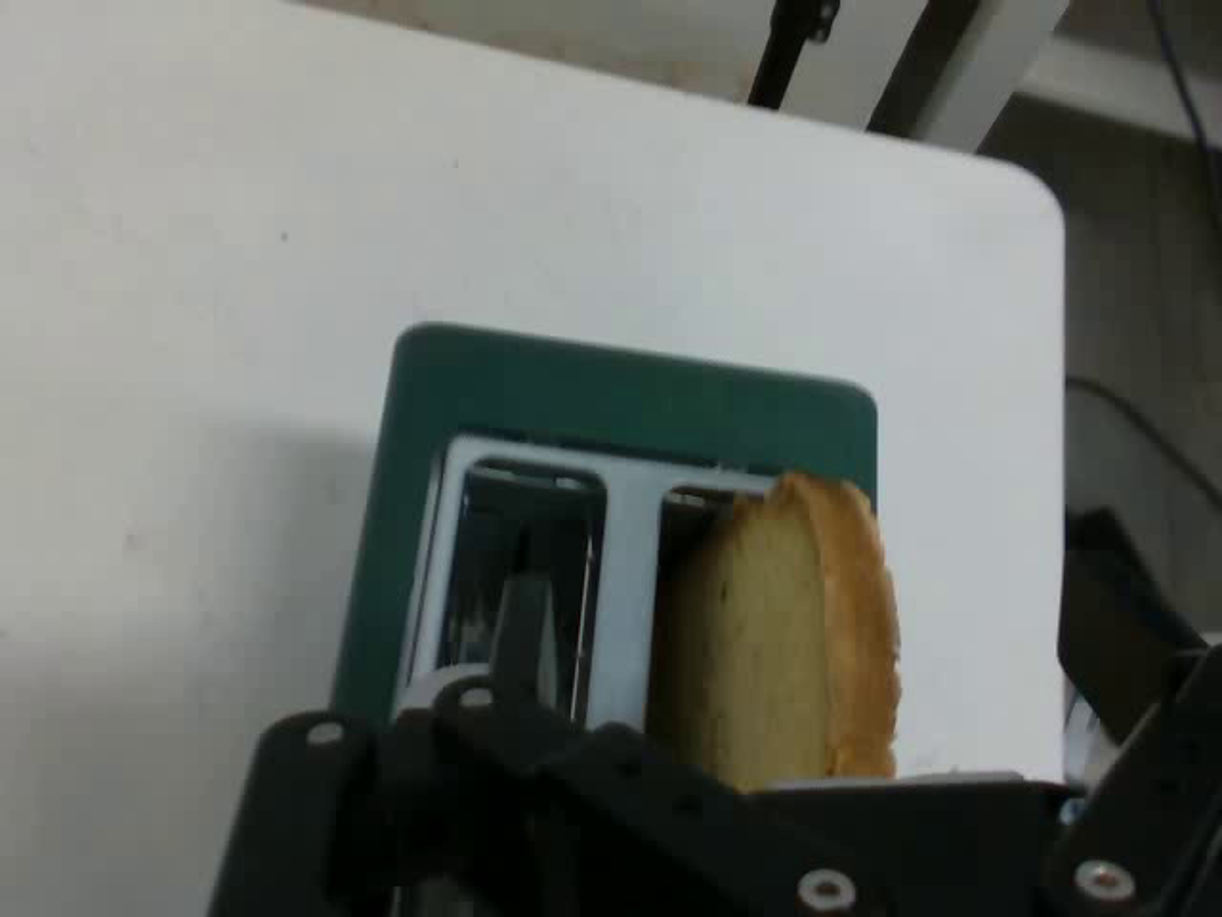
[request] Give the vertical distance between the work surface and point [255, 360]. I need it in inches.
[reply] 0.0
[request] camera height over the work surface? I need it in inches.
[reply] 17.1
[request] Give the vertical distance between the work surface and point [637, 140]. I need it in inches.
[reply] 0.0
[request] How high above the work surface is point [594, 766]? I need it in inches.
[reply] 12.5
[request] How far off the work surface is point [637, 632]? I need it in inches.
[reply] 6.6
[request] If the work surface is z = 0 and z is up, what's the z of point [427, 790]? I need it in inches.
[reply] 11.8
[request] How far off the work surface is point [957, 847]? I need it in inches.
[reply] 12.9
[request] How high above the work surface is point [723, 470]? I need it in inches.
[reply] 6.7
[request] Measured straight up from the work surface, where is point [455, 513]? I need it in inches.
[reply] 6.6
